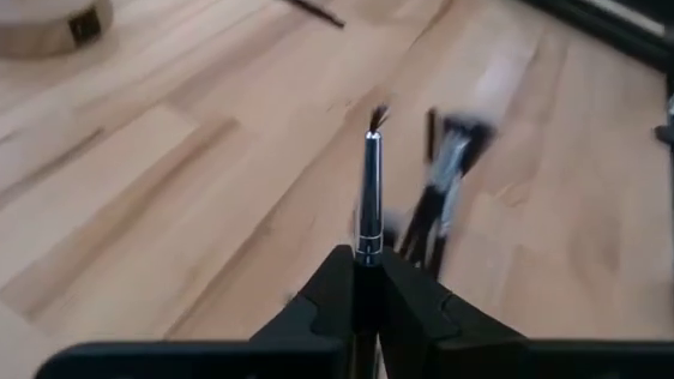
Operator: In this picture, how far from the camera is the point at 459,193, in cm?
Robot: 34.8
Operator: Give the pixel coordinates of a slim brush.
Robot: 368,196
Operator: What is the depth value of the point at 361,348, in cm?
Robot: 9.2
